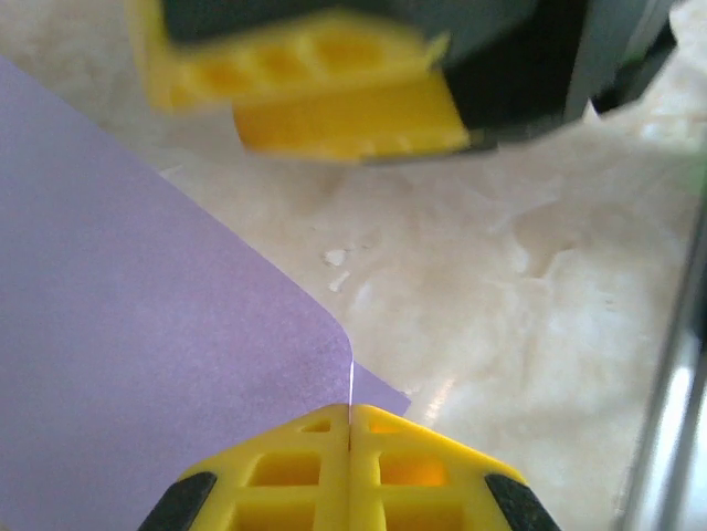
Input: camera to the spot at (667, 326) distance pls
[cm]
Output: The spot at (667, 326) sits about 20.2 cm away.
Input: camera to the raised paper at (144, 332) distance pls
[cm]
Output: The raised paper at (144, 332) sits about 14.2 cm away.
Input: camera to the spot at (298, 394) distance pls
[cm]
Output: The spot at (298, 394) sits about 14.7 cm away.
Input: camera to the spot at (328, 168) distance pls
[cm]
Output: The spot at (328, 168) sits about 18.2 cm away.
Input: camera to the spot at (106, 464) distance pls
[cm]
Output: The spot at (106, 464) sits about 12.7 cm away.
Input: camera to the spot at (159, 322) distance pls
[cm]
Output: The spot at (159, 322) sits about 14.5 cm away.
